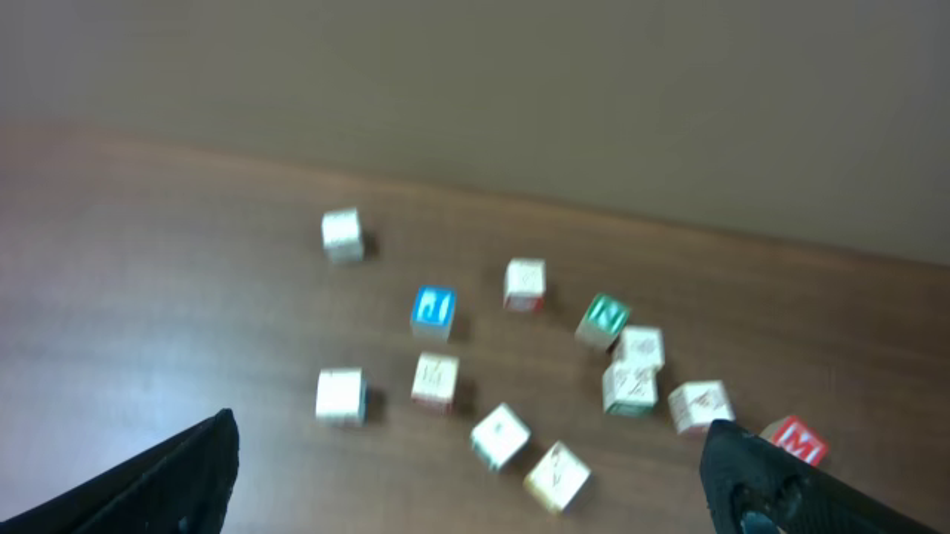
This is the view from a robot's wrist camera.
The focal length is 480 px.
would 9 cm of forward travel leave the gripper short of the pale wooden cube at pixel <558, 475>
Yes.

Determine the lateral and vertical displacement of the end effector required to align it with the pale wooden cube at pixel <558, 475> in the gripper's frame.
5.8 cm to the right / 18.9 cm down.

